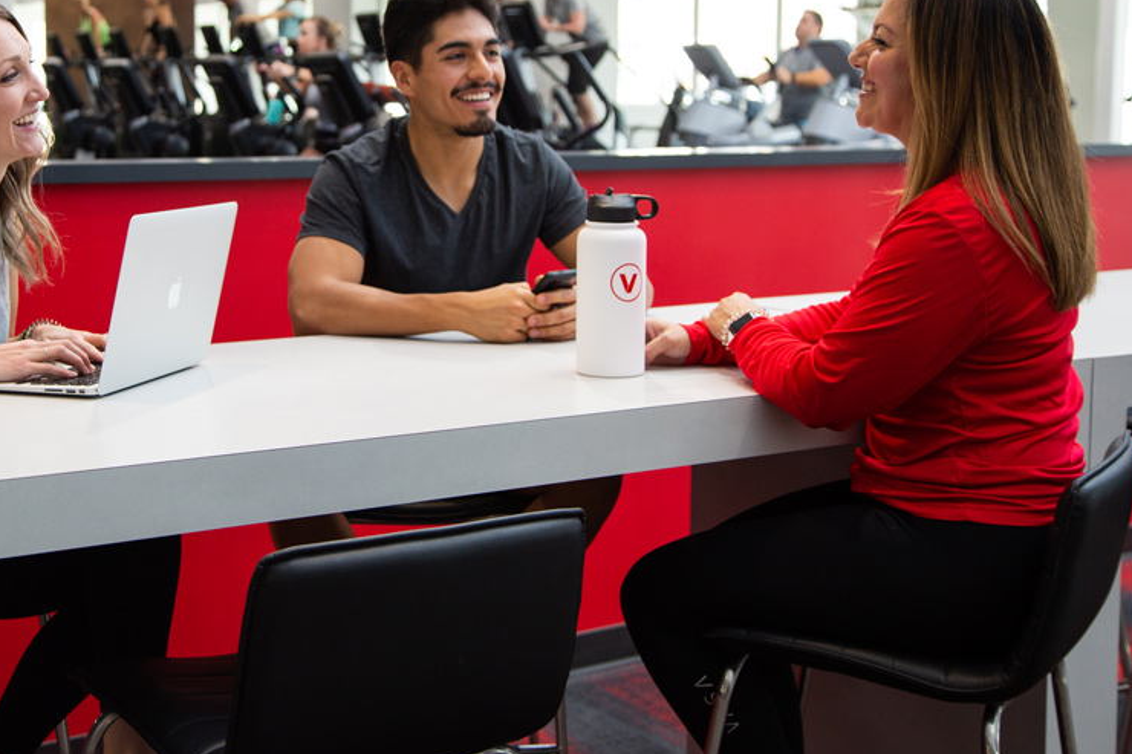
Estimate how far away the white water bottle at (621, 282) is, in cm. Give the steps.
Edge pixels: (620, 194), (605, 377)
Physical span ≈ 20.1 cm
Apparent span = sqrt((620 - 605)^2 + (377 - 194)^2) = 184 px
Focal length ≈ 1330 px
Distance from the camera = focal length * physical span / apparent span = 1330 * 20.1 / 184 = 145.3 cm
